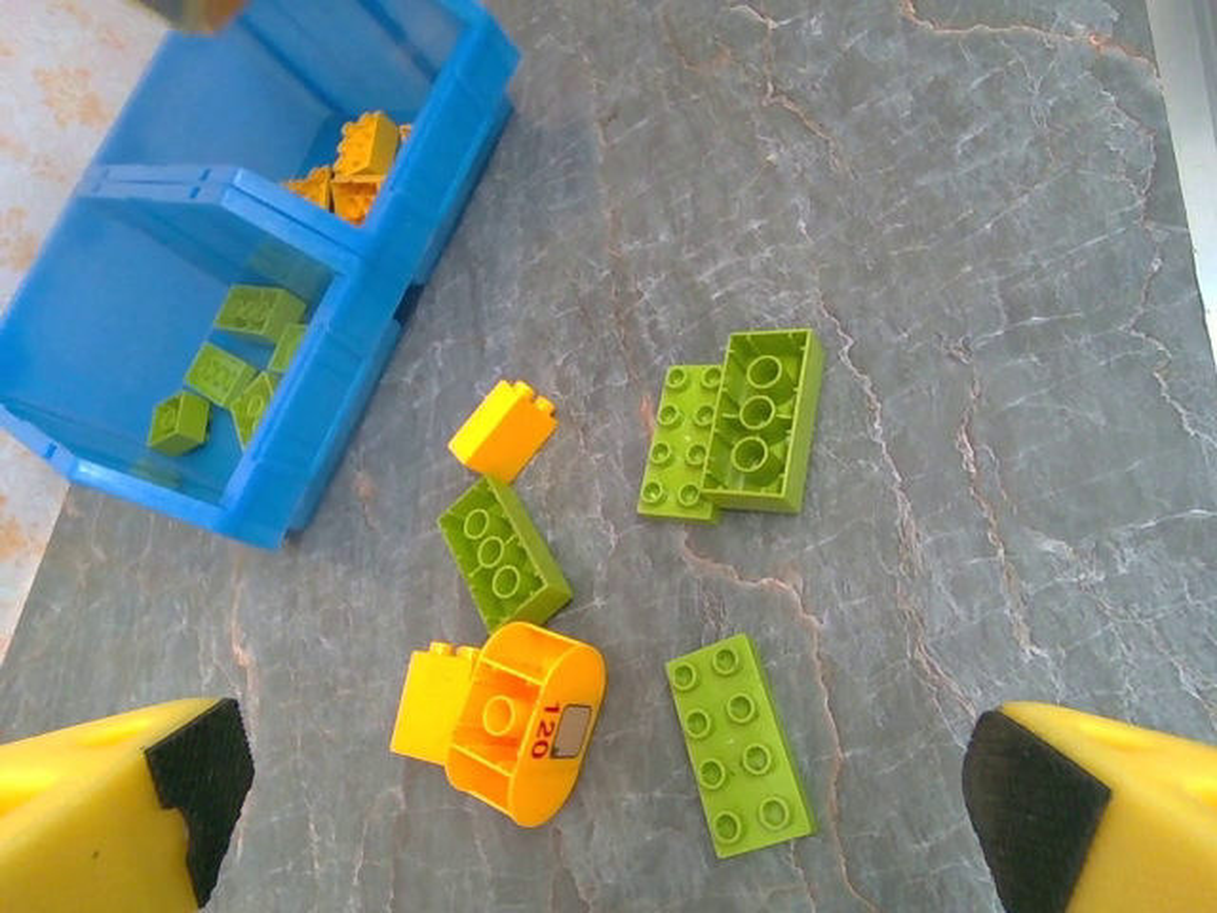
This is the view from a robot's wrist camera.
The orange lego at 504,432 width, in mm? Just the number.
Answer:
43
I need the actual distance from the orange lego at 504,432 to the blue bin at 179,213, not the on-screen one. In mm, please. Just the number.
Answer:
232
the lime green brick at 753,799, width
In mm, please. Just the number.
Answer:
32
